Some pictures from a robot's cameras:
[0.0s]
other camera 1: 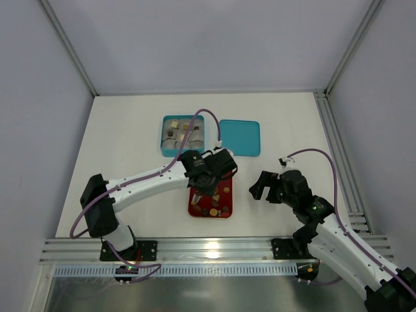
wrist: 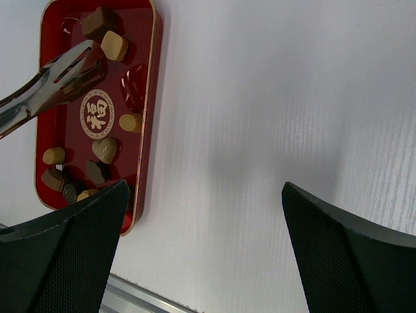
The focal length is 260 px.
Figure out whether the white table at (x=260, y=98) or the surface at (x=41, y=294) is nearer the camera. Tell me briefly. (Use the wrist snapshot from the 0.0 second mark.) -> Looks like the surface at (x=41, y=294).
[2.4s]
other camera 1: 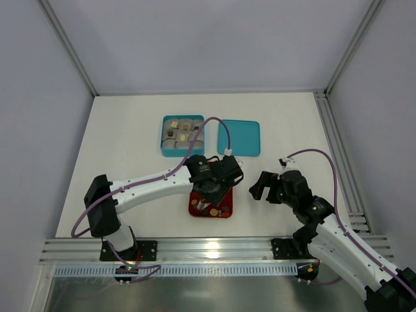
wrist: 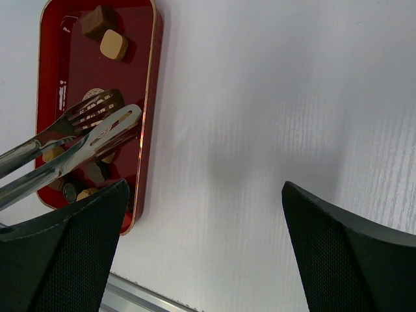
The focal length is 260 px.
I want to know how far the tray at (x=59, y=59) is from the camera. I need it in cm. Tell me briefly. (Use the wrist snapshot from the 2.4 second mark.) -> Approximately 30.4 cm.
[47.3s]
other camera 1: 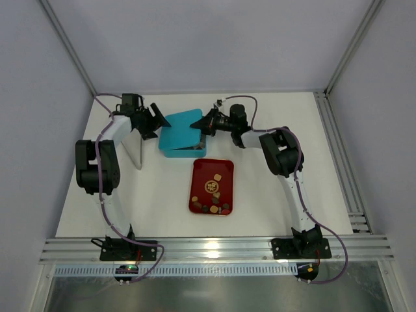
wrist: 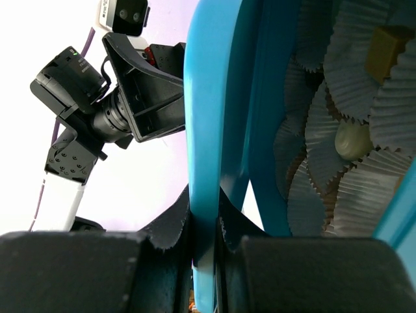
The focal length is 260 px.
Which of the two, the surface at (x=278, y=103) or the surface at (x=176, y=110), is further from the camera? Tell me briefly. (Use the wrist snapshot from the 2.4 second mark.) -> Farther: the surface at (x=176, y=110)
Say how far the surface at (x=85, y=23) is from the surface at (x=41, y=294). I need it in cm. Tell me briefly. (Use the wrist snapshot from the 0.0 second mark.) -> Close to 27.0 cm.
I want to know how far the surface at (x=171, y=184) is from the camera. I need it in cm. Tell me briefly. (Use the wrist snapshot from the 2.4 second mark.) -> Roughly 24.5 cm.
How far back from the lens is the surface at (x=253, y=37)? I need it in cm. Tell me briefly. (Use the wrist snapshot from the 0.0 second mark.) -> 20.1 cm.
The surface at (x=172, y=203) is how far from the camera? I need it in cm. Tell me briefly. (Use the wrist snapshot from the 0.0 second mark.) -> It's about 24.7 cm away.
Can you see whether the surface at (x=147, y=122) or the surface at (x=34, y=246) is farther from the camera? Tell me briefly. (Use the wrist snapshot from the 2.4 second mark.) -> Probably the surface at (x=147, y=122).
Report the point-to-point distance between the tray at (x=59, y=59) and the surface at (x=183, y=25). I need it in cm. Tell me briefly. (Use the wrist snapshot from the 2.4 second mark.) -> About 17.5 cm, straight-line.
